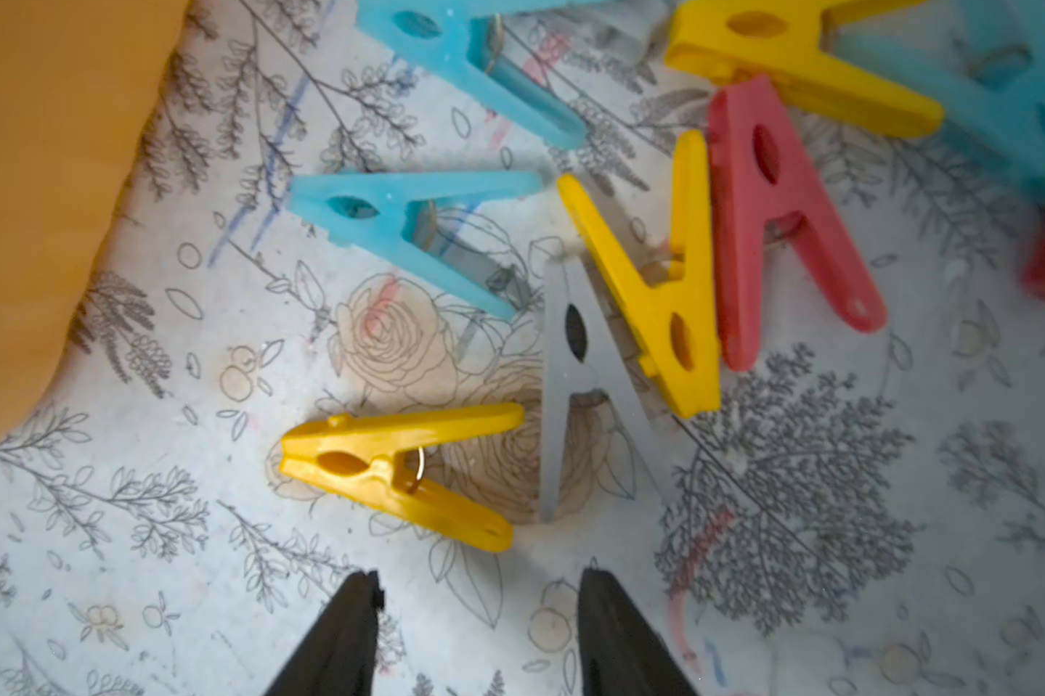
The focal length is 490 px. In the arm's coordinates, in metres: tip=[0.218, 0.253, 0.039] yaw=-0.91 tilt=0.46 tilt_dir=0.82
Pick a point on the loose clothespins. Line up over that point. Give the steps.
Loose clothespins: at (733, 245)
Spot straight below the gripper: (486, 553)
Gap right in the image ≈ 0.051 m
Gap up in the image ≈ 0.066 m
Image right, in the arm's axes = (cos(yaw), sin(yaw)) = (cos(-0.91), sin(-0.91)) = (0.614, -0.790)
Image up, in the arm's axes = (-sin(yaw), cos(yaw)) = (0.790, 0.614)
Move = gap right * image right + gap up * image up = 0.051 * (0.614, -0.790) + 0.066 * (0.790, 0.614) = (0.083, 0.000) m
New position = tip + move = (0.218, 0.253) + (0.083, 0.000) = (0.301, 0.253) m
Length of the move = sqrt(0.083^2 + 0.000^2) = 0.083 m
Lined up to begin with (within 0.02 m)? 0.083 >= 0.02, so no
